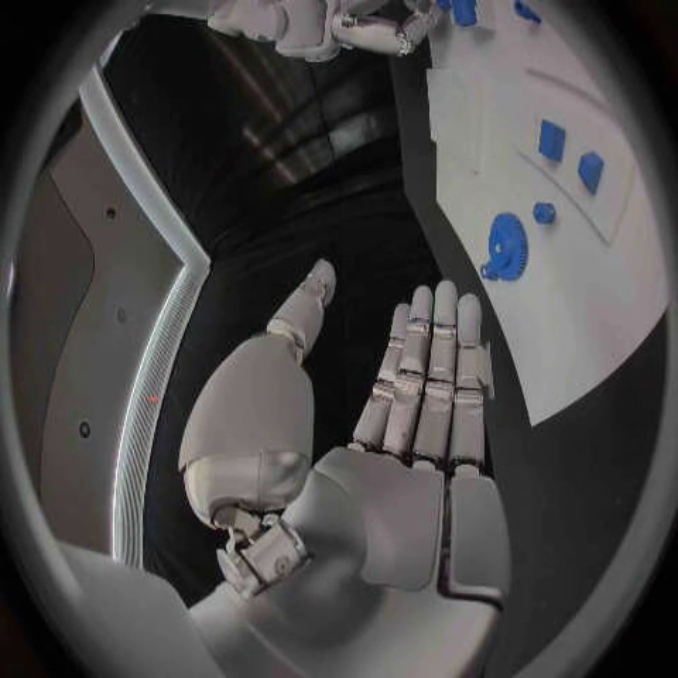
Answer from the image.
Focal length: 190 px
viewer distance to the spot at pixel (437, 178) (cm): 30.8
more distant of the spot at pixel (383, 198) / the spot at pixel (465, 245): spot at pixel (383, 198)
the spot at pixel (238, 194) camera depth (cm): 118.7
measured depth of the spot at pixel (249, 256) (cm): 127.9
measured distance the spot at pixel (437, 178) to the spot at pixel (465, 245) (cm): 13.9
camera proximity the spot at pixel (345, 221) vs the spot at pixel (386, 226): spot at pixel (386, 226)
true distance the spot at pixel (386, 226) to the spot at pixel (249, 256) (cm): 98.1
